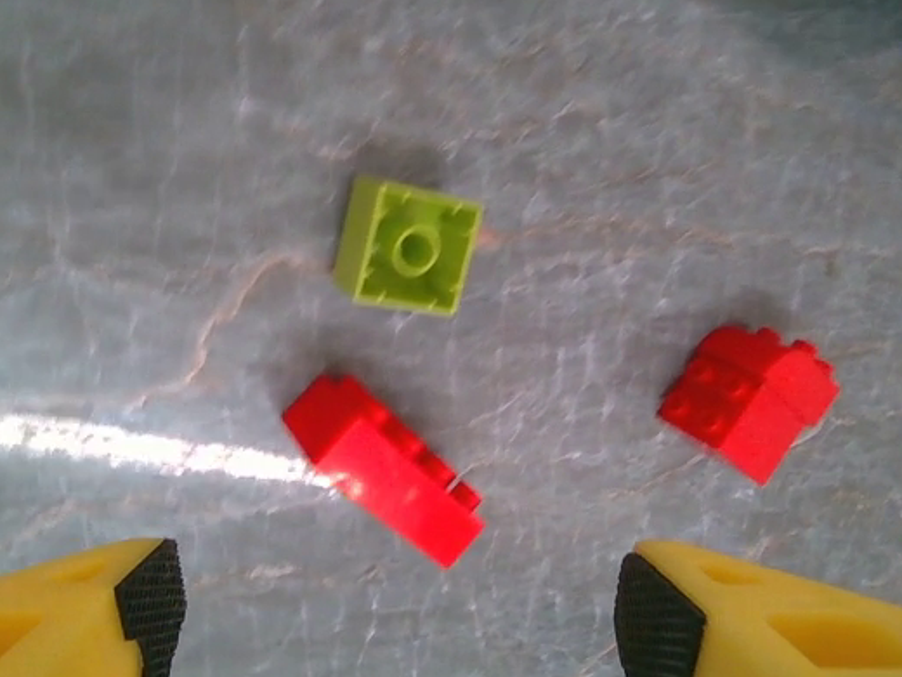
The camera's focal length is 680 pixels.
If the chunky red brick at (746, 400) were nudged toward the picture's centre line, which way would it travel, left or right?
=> Left.
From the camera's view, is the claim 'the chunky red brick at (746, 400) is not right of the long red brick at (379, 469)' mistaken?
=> Yes.
